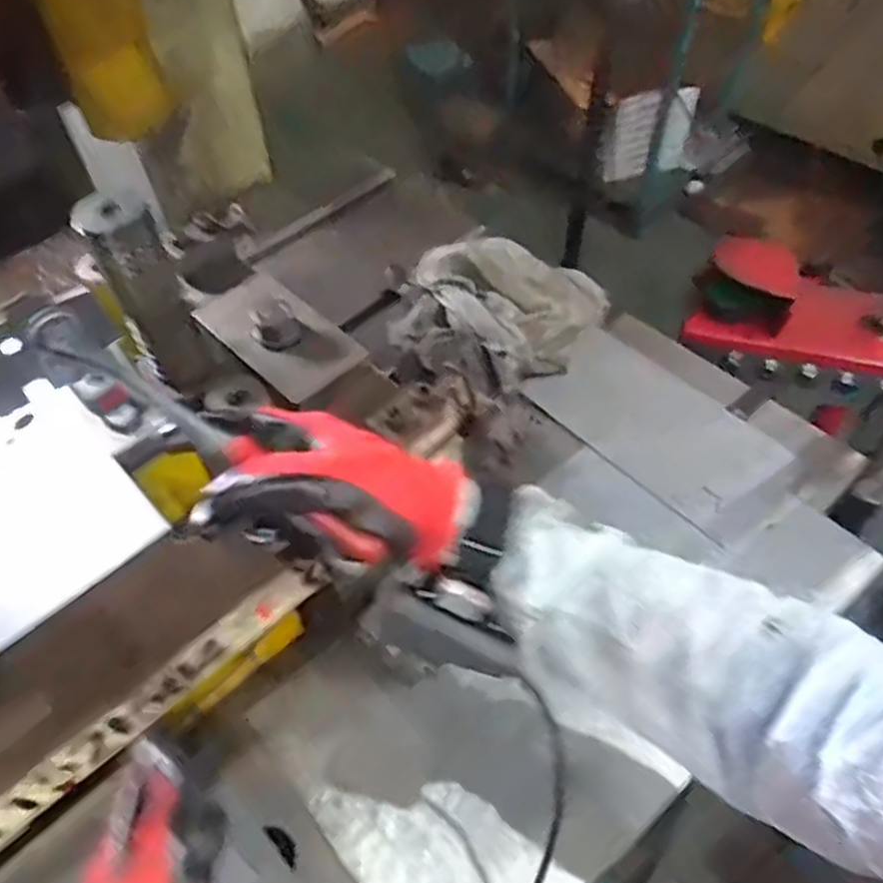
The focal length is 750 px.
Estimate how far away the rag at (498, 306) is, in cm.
81.4
